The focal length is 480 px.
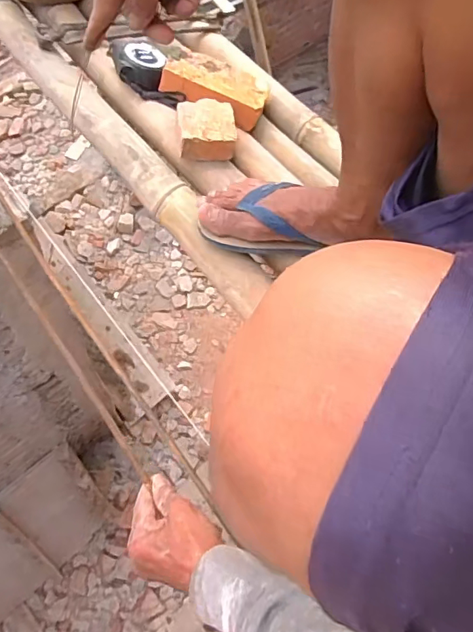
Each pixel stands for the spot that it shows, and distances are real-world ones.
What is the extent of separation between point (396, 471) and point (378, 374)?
0.074ft

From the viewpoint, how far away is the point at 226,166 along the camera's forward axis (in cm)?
66.7

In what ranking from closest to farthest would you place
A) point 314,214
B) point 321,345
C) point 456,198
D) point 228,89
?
point 321,345 < point 456,198 < point 314,214 < point 228,89

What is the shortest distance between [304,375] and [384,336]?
0.024m

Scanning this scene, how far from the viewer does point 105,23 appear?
1.305 ft

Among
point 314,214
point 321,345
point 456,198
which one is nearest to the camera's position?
point 321,345

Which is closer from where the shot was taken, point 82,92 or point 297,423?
point 297,423

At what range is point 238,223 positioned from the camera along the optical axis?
0.569m

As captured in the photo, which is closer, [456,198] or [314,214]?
[456,198]

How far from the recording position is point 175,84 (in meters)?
0.666

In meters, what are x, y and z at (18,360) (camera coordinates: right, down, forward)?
(-0.546, 0.099, 1.204)

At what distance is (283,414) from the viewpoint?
0.470ft

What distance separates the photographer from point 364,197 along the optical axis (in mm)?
478

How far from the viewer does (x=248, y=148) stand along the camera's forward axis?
0.692 m

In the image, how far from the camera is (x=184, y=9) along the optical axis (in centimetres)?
37.4

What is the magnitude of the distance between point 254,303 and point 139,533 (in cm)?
27.4

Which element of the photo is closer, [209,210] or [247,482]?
[247,482]

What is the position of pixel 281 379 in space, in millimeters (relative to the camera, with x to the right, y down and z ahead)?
(12, 16, 144)

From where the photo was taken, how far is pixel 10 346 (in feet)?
3.628

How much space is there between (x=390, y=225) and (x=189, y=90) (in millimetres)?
456

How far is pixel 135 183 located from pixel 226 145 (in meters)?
0.138

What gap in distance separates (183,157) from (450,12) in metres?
0.486

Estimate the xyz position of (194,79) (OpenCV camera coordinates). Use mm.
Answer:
(-62, -357, 661)
